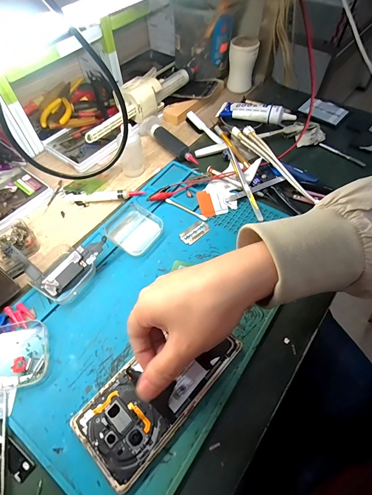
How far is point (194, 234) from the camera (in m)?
0.37
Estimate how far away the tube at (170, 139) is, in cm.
46.0
